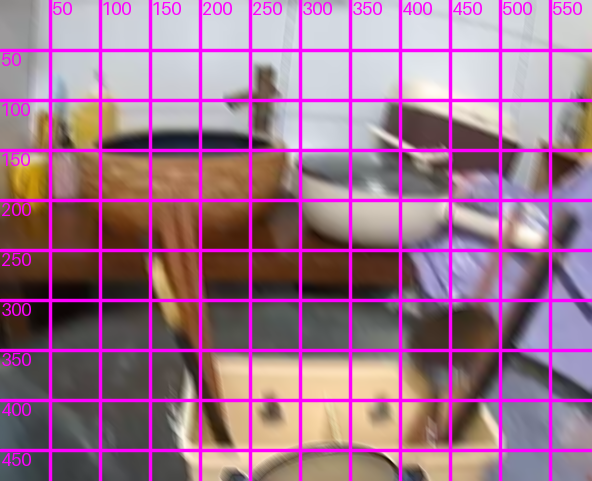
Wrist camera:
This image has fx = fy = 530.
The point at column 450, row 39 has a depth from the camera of 119.6 cm.
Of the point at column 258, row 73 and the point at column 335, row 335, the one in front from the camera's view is the point at column 335, row 335.
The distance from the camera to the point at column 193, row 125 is 119.3 cm.
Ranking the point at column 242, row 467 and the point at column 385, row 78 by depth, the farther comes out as the point at column 385, row 78.
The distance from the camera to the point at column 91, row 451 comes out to 39.1 cm.
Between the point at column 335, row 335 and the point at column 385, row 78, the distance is 80.1 cm.
